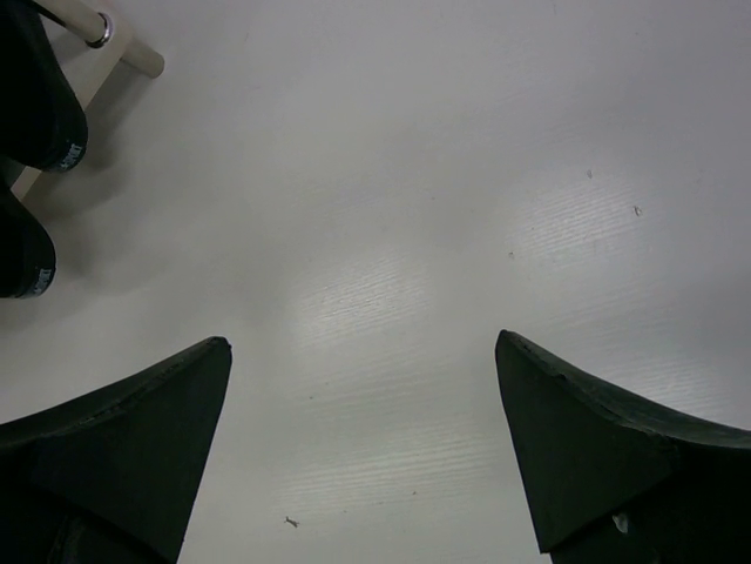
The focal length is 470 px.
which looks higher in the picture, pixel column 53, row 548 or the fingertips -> the fingertips
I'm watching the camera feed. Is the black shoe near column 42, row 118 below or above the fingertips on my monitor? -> above
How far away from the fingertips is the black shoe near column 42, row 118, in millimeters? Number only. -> 367
